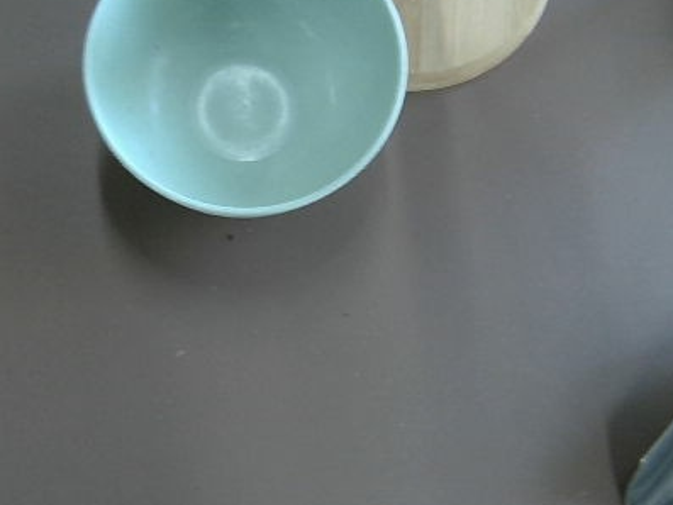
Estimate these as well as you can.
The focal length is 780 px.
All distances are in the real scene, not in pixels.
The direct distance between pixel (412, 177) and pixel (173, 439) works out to 16.6 cm.
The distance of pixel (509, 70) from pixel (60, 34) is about 22.3 cm.
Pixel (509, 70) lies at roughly 39.8 cm from the camera.
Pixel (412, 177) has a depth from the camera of 38.1 cm.
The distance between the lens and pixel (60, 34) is 37.3 cm.
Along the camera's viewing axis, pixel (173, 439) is 34.5 cm out.
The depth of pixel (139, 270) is 35.7 cm.
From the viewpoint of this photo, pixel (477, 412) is 36.4 cm away.
